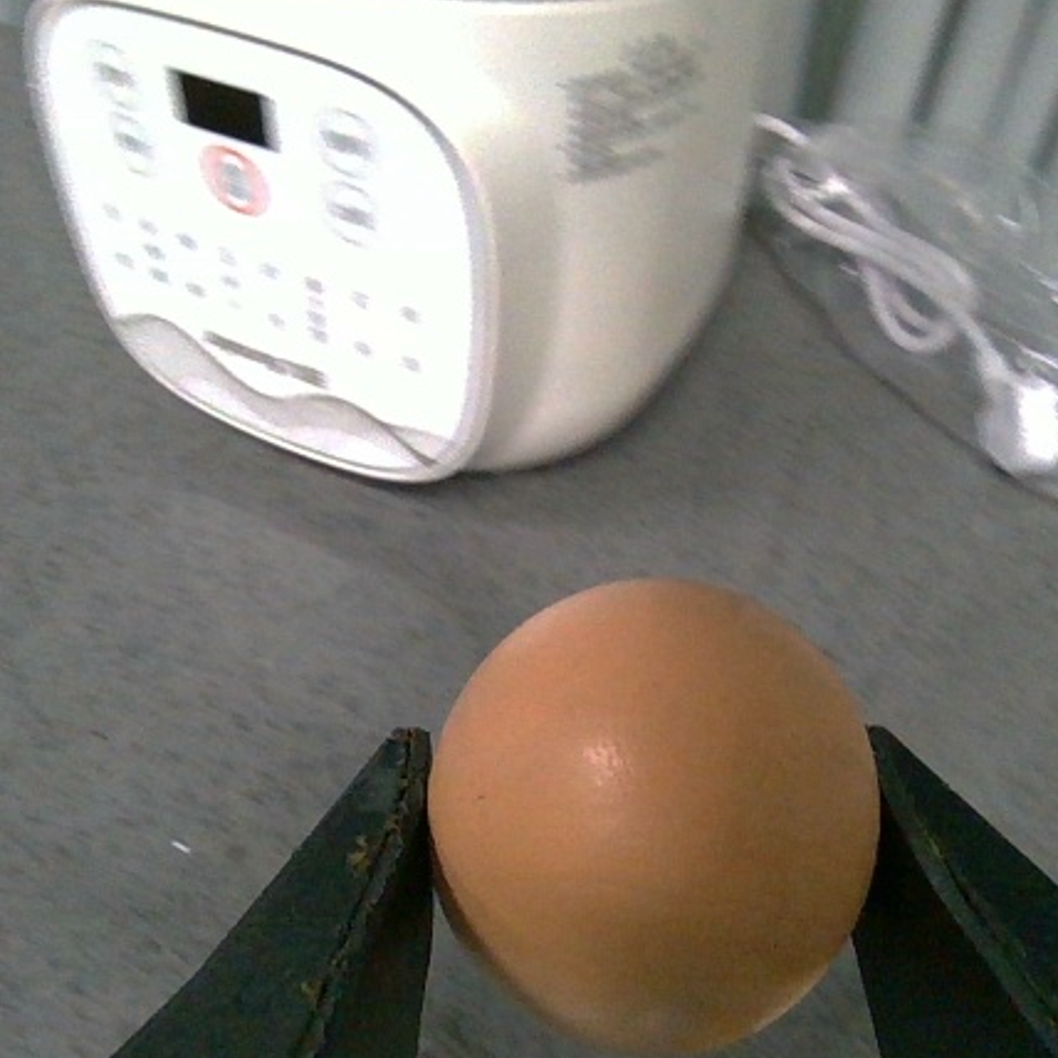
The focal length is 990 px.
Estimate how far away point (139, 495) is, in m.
0.341
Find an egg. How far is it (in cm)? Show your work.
Pixel: (658, 794)
Opposite edges: (494, 650), (819, 975)
Span in pixels = sqrt((819 - 494)**2 + (975 - 650)**2) = 460 px
Physical span ~ 3.9 cm
Distance from the camera = focal length * physical span / span in pixels = 990 * 3.9 / 460 = 8.4 cm
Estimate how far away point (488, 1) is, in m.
0.218
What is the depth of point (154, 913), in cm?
24.1
